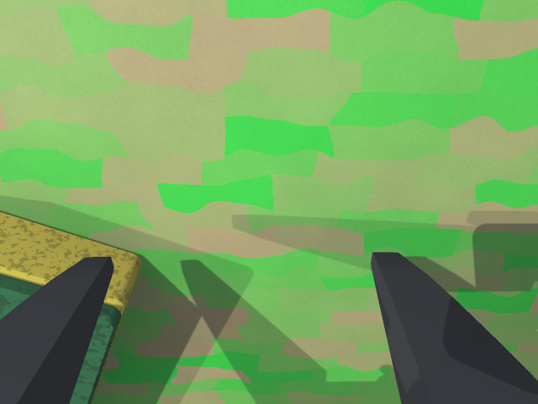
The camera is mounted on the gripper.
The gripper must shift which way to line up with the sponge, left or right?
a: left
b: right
a: left

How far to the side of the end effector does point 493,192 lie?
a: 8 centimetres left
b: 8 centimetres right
b: 8 centimetres right

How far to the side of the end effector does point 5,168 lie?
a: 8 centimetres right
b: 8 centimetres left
b: 8 centimetres left

